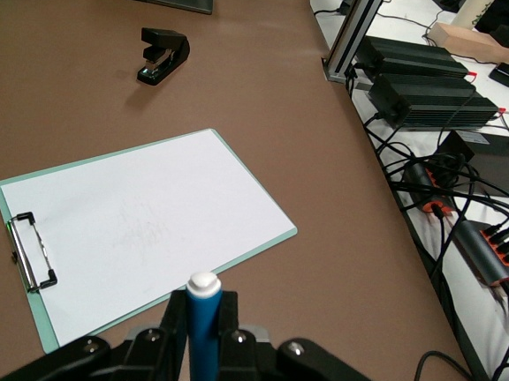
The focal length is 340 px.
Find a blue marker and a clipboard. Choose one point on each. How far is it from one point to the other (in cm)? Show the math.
Blue marker: pixel (203, 287), depth ≈ 13.9 cm
Clipboard: pixel (131, 220), depth ≈ 40.5 cm
Difference across the image ≈ 10.5 cm
Depth difference = 40.5 − 13.9 = 26.6 cm
Straight-line distance = √(difference across the image² + depth difference²) = √(10.5² + 26.6²) = 28.6 cm
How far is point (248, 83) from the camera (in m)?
0.669
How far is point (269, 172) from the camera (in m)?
0.514
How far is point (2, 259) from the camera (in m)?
0.344
